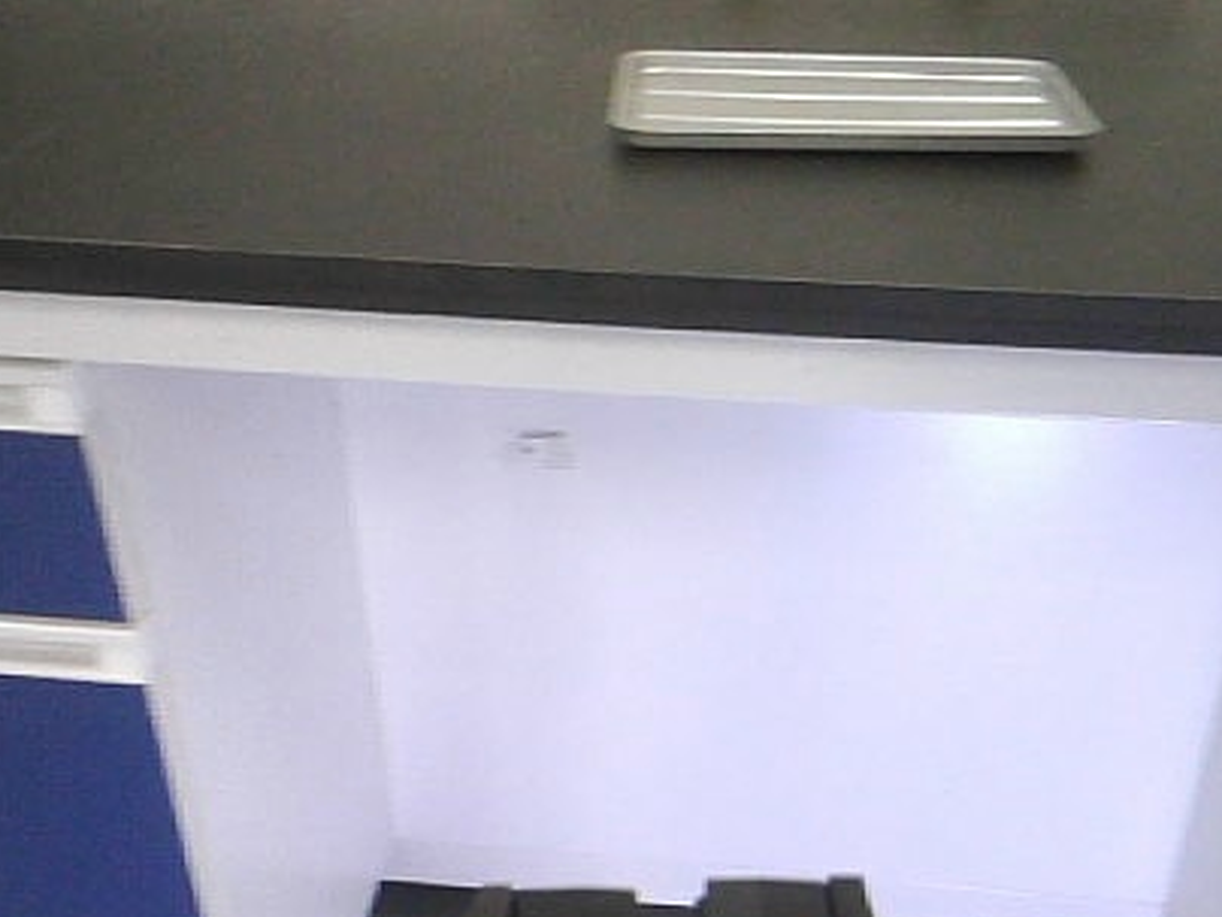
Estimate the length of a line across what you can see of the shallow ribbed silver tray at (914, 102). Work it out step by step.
Real size: about 24.3 cm
Endpoints: (612, 98), (1087, 105)
Size in pixels = sqrt((1087 - 612)^2 + (105 - 98)^2) = 475 px
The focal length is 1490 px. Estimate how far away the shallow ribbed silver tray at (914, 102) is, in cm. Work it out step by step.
Depth = focal length * real size / size in pixels = 1490 * 24.3 / 475 = 76.2 cm
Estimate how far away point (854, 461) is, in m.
1.078
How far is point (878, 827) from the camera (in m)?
1.267
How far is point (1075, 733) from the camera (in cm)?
119.6
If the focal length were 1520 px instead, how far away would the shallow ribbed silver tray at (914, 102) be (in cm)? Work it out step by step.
Depth = focal length * real size / size in pixels = 1520 * 24.3 / 475 = 77.8 cm
